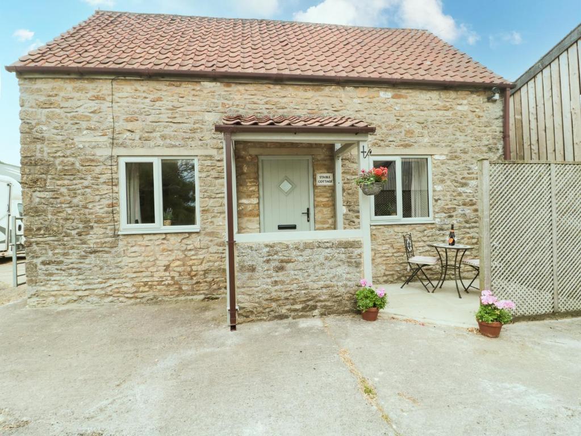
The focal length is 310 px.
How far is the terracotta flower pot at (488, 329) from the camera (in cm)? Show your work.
Edges: (477, 323), (502, 324)
Real size ≈ 31.6 cm
Size in pixels = √((502 − 477)² + (324 − 323)²) = 25 px
Distance = focal length × real size / size in pixels = 310 × 31.6 / 25 = 391.8 cm
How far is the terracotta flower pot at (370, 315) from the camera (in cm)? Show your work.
Edges: (361, 314), (378, 314)
Real size ≈ 24.6 cm
Size in pixels = 378 − 361 = 17 px
Distance = focal length × real size / size in pixels = 310 × 24.6 / 17 = 448.6 cm
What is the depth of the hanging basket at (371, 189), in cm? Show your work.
Edges: (360, 188), (383, 184)
Real size ≈ 35.1 cm
Size in pixels = √((383 − 360)² + (188 − 184)²) = 23 px
Distance = focal length × real size / size in pixels = 310 × 35.1 / 23 = 473.1 cm
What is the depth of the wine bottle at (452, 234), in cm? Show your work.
Edges: (451, 224), (451, 245)
Real size ≈ 39.1 cm
Size in pixels = 245 − 224 = 21 px
Distance = focal length × real size / size in pixels = 310 × 39.1 / 21 = 577.2 cm
